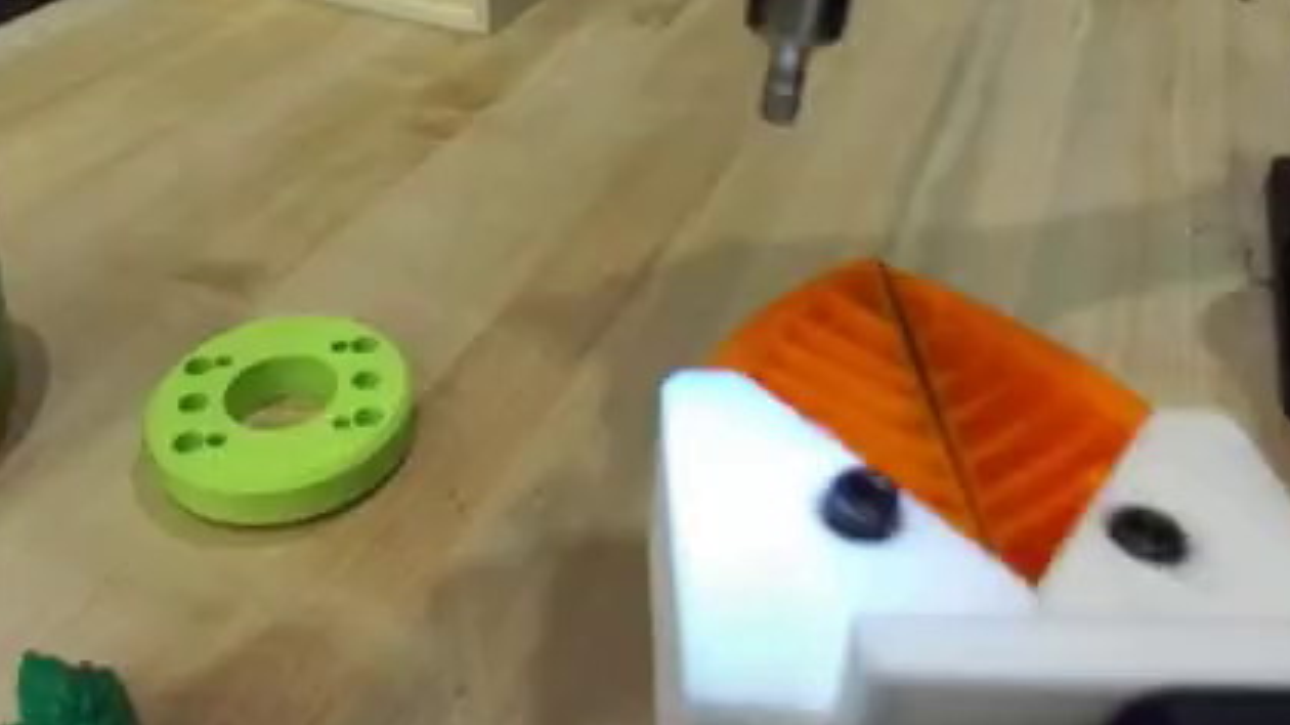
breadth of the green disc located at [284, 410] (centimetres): 8.7
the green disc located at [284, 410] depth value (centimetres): 39.9
